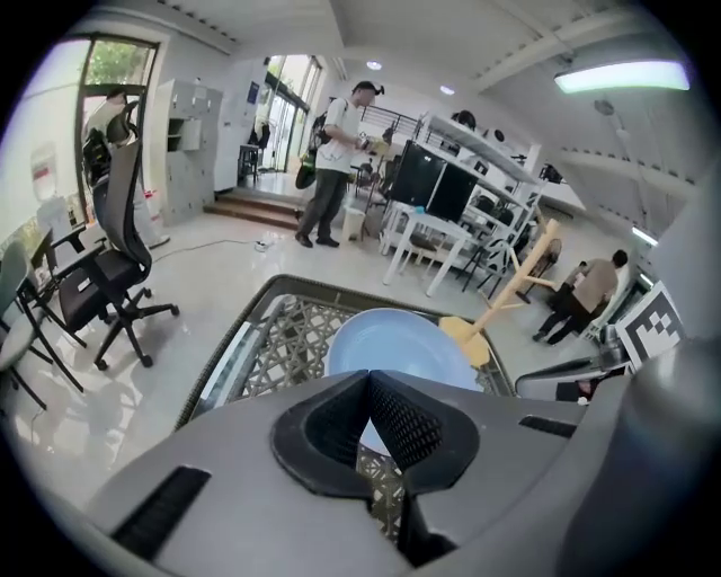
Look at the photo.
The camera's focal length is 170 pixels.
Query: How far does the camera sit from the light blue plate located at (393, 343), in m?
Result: 0.321 m.
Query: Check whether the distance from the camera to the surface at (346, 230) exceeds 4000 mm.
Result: No.
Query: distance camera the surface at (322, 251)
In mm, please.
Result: 1891 mm.
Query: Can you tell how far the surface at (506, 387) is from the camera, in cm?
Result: 30.9 cm.
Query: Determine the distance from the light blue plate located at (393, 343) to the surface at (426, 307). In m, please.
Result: 1.402 m.
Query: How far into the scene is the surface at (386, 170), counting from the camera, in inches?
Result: 110.8 in.
